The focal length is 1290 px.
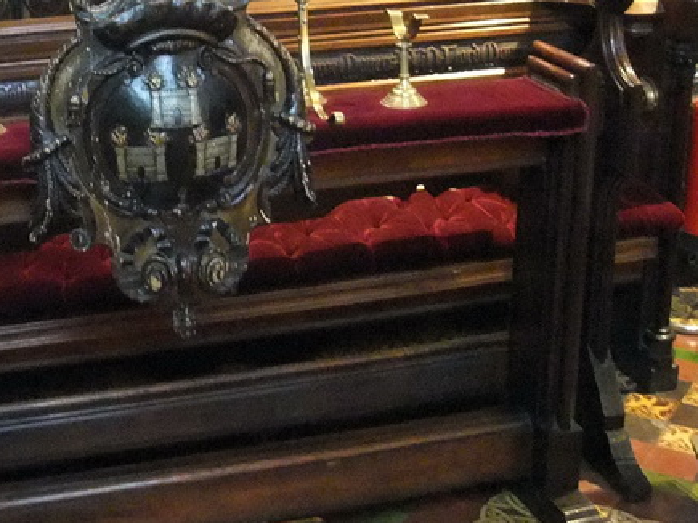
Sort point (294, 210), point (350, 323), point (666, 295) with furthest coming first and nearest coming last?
point (666, 295), point (350, 323), point (294, 210)

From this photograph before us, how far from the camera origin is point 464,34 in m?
4.00

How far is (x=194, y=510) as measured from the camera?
10.6 ft

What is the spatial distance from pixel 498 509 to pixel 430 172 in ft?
3.30

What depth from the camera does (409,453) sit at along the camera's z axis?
3.37 meters

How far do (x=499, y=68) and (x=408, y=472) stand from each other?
136 cm

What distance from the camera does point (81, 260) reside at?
323 centimetres

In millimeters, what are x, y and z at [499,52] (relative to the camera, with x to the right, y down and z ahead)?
(463, -651, 4040)

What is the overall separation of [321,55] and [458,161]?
91 cm

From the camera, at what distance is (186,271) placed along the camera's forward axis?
2695 millimetres

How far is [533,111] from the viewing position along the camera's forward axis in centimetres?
302

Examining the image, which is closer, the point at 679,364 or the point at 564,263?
the point at 564,263

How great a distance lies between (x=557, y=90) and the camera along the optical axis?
126 inches

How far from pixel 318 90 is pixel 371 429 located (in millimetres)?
892

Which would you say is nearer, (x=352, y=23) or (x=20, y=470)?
(x=20, y=470)

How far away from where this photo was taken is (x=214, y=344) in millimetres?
3374

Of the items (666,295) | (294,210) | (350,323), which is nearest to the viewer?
(294,210)

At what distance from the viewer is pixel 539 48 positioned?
3414 millimetres

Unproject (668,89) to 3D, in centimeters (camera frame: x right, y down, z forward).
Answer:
(102, -56, 426)

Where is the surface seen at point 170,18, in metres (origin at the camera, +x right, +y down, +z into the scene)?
(-0.36, -0.49, 2.54)

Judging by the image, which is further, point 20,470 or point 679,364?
point 679,364

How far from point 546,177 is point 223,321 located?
34.0 inches

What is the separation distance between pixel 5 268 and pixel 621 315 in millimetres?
2086
